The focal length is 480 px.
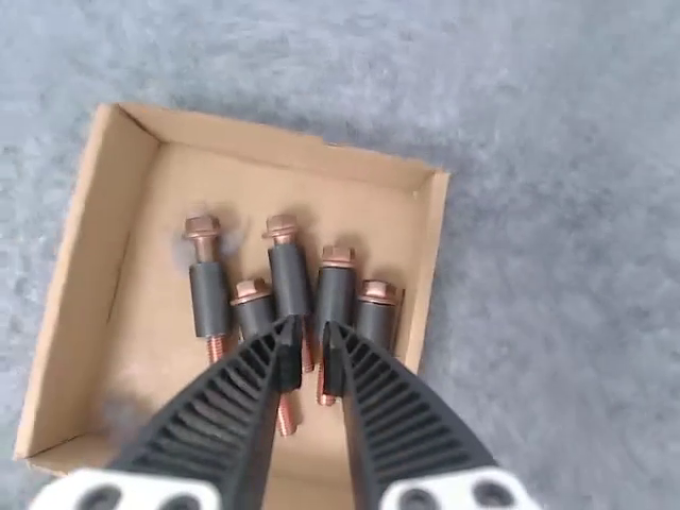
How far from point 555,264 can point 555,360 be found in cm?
4.8

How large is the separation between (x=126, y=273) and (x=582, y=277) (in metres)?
0.235

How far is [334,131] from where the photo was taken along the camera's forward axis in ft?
0.833

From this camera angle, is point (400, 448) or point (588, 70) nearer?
point (400, 448)

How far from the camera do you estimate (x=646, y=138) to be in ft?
0.806

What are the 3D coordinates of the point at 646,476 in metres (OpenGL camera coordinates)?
(0.147, -0.107, -0.227)

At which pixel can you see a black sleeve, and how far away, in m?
(210, 288), 0.235 m

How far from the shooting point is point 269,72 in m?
0.261

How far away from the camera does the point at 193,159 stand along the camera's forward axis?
0.846 feet

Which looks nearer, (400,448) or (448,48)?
(400,448)

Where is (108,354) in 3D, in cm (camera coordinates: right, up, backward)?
(-11.8, -5.3, -25.1)

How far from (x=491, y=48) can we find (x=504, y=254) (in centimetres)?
11.0

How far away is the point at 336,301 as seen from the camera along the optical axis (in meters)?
0.231

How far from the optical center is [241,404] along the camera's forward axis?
0.099 meters

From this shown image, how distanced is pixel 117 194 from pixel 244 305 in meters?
0.083

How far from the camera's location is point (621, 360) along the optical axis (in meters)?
0.233

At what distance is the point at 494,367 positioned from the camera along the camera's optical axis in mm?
236

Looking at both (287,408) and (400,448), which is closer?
(400,448)
